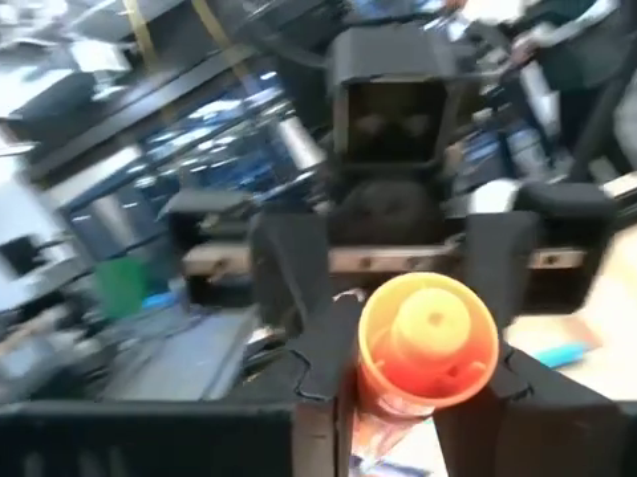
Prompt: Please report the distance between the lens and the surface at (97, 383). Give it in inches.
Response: About 148.4 inches from the camera.

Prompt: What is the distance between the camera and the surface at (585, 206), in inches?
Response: Somewhere near 6.3 inches.

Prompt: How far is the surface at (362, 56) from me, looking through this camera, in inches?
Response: 6.2 inches.

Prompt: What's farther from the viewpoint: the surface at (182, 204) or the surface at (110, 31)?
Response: The farther one is the surface at (110, 31).

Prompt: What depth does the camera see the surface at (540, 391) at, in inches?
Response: 2.3 inches, roughly.

